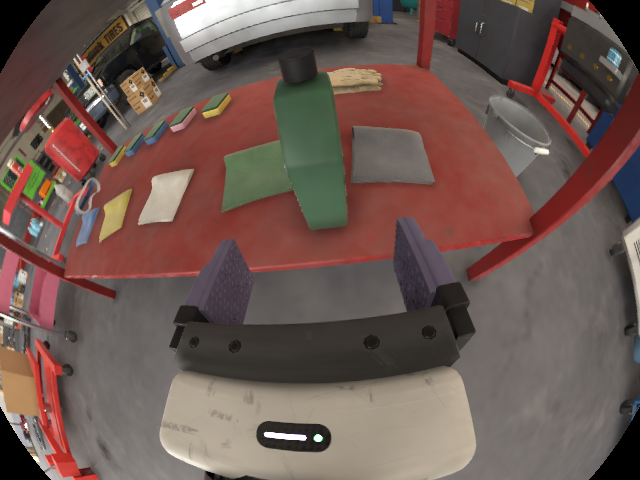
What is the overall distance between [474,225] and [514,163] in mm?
566

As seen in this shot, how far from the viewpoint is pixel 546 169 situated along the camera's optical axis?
0.627 meters

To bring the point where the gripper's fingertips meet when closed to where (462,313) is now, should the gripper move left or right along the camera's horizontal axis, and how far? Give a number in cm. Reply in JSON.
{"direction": "right", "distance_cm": 5.3}

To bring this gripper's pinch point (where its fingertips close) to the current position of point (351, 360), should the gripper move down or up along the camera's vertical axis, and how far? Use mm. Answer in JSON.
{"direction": "down", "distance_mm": 26}

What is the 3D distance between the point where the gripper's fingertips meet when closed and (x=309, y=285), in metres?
0.475

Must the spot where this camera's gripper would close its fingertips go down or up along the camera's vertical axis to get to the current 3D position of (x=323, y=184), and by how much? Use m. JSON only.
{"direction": "up", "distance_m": 0.065}

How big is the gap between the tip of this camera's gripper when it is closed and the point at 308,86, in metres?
0.154

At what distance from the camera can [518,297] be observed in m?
0.462

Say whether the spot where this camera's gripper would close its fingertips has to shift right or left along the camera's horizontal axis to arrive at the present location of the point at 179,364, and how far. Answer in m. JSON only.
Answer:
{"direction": "left", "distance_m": 0.047}

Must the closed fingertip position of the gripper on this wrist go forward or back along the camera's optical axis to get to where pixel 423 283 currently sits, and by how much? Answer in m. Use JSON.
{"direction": "back", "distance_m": 0.051}

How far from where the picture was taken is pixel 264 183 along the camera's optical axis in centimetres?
36.4

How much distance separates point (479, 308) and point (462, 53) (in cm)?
244.5

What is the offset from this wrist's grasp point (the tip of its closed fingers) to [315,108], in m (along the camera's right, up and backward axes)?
(-0.002, 0.125, -0.039)

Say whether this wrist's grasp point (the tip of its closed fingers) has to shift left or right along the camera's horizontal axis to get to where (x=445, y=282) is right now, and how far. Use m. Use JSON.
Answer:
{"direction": "right", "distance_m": 0.051}

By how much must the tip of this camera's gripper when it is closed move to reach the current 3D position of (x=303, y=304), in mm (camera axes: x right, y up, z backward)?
(-43, -167, -439)

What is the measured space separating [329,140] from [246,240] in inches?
8.33

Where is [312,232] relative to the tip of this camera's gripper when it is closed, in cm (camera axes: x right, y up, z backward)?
(-0.9, 1.9, -18.6)

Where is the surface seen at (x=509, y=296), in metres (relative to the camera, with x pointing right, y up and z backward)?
(0.581, -0.173, -0.471)

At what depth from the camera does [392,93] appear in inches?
18.04

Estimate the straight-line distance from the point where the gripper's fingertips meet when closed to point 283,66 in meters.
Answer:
0.171
